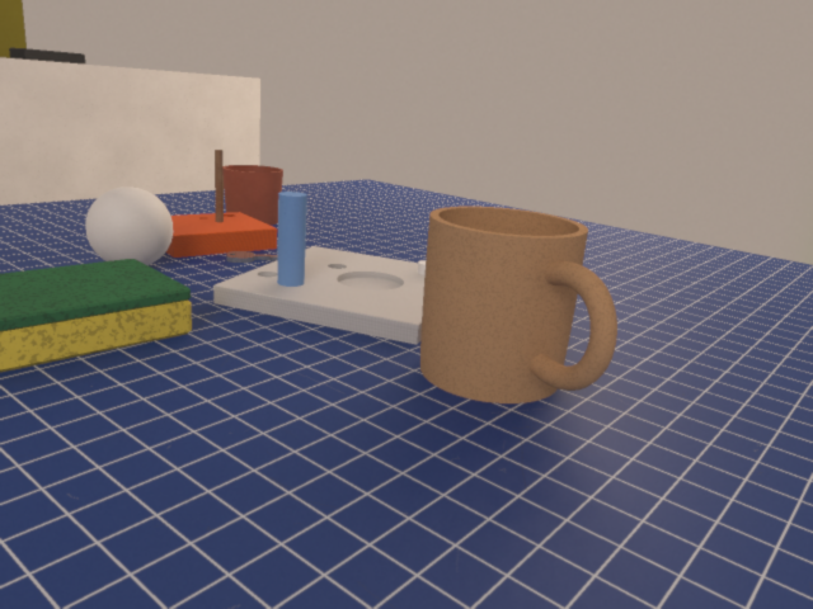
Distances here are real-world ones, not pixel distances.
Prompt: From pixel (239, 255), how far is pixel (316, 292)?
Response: 4.8 in.

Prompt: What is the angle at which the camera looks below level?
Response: 18°.

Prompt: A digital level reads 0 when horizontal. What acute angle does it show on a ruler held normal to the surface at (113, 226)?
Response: 13°.

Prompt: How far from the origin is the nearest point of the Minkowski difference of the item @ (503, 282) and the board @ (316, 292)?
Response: 0.4 in.

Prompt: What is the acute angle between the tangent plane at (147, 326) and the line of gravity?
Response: 0°.

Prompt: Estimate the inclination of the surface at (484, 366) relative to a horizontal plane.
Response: 88°.

